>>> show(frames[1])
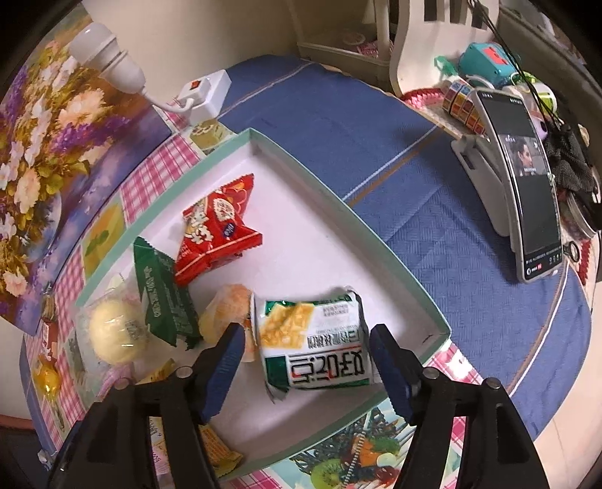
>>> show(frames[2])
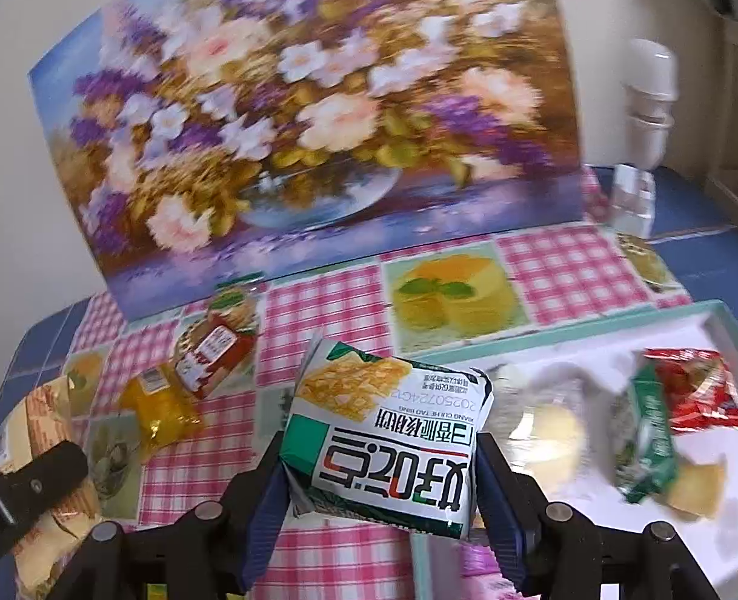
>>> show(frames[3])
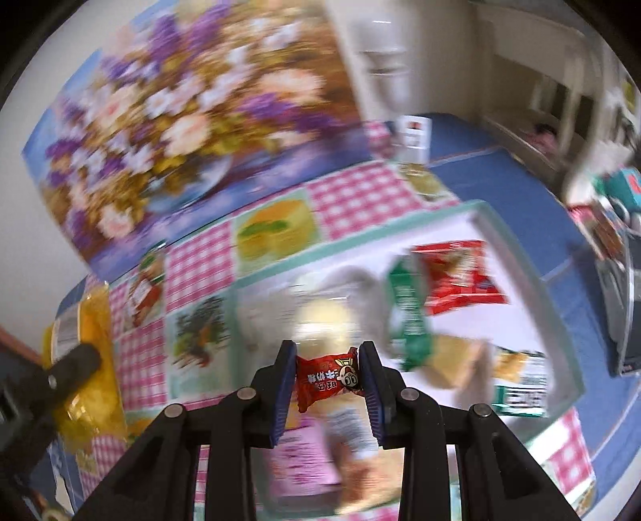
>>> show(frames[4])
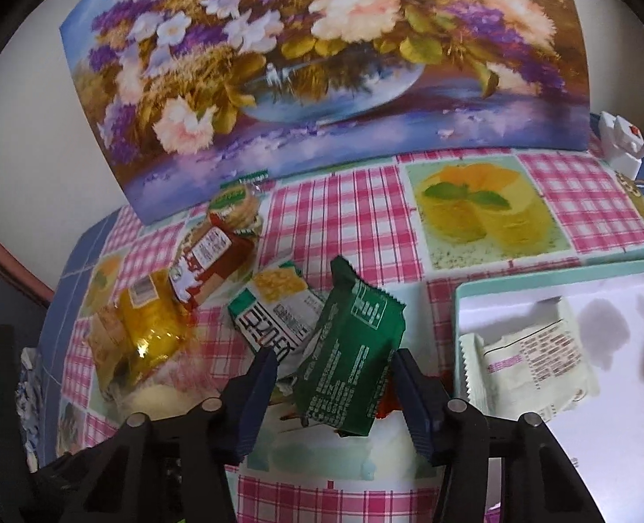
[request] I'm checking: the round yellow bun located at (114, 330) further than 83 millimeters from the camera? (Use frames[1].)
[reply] yes
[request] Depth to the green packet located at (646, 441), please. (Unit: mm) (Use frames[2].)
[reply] 162 millimeters
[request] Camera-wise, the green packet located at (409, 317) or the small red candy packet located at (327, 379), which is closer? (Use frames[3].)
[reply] the small red candy packet
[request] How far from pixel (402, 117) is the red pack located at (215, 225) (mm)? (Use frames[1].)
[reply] 225 millimeters
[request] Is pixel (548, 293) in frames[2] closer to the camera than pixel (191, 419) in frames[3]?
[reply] no
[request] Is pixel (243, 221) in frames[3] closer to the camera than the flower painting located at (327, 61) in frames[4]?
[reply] no
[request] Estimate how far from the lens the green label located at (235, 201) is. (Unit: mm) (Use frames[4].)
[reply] 241 millimeters
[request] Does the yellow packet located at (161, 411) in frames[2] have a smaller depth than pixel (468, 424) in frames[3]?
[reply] no
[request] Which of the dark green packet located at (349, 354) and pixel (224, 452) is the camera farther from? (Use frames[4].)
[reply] the dark green packet located at (349, 354)
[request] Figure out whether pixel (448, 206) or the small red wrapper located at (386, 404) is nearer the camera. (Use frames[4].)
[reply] the small red wrapper located at (386, 404)
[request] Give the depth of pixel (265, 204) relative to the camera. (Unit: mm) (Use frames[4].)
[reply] 257 millimeters
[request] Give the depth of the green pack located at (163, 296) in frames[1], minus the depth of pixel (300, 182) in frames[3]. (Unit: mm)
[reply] -215 millimeters
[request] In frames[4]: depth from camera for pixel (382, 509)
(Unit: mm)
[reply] 94 millimeters
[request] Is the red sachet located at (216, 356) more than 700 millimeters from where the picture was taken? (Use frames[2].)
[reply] no
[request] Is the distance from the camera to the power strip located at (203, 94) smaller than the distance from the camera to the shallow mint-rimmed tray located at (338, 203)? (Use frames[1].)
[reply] no
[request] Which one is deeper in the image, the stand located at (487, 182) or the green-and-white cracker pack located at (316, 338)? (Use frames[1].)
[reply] the stand
